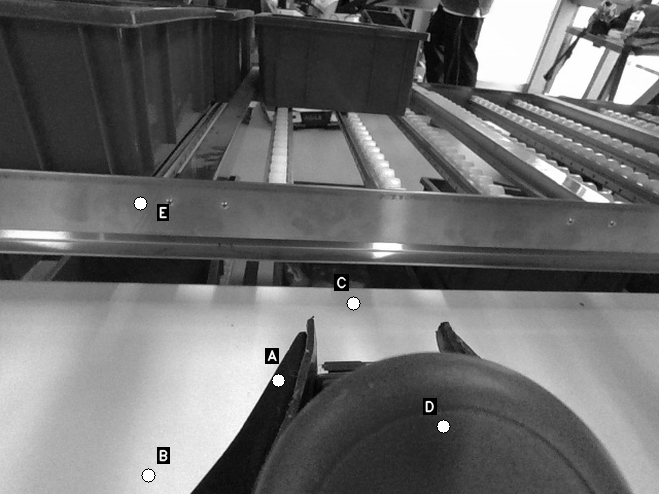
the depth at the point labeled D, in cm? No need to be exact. 6 cm
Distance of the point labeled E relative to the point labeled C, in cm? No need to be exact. 29 cm
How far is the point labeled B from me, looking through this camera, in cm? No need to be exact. 37 cm
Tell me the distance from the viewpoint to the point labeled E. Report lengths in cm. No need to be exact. 43 cm
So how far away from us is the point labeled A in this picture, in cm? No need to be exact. 9 cm
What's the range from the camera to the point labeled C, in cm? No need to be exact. 56 cm
